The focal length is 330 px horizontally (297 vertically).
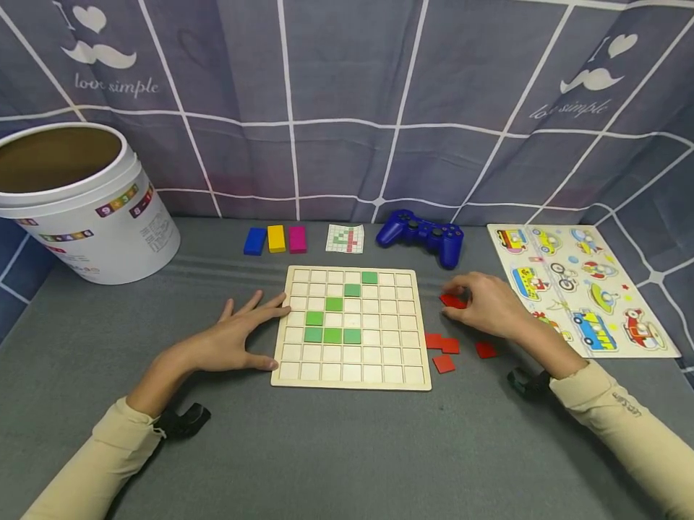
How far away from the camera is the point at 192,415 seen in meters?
0.41

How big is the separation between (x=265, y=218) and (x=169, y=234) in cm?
17.4

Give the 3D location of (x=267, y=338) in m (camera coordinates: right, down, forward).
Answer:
(-0.120, 0.130, 0.498)

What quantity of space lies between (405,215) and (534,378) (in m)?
0.35

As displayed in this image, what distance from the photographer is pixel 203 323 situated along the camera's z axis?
50.9 cm

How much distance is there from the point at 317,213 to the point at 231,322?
0.30 m

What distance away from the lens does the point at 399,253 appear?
62.3cm

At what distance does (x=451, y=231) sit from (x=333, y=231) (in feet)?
0.71

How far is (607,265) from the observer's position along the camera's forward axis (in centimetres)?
62.1

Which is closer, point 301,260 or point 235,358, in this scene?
point 235,358

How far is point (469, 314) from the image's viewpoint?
472 mm

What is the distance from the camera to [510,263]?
618 millimetres

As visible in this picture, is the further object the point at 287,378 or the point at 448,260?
the point at 448,260

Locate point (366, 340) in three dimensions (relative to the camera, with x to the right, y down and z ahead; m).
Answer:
(0.030, 0.134, 0.506)

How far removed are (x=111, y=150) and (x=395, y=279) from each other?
0.48 metres

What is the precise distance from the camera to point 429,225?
0.62 meters

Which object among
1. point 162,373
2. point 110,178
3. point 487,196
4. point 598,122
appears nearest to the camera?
point 162,373

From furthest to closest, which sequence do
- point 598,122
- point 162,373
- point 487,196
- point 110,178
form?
point 487,196, point 598,122, point 110,178, point 162,373

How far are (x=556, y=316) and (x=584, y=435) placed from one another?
0.619 ft

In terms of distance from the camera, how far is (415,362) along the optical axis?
488mm

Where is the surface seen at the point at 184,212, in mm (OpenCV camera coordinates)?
(-320, -105, 649)

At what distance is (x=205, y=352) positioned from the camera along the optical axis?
40.5 centimetres
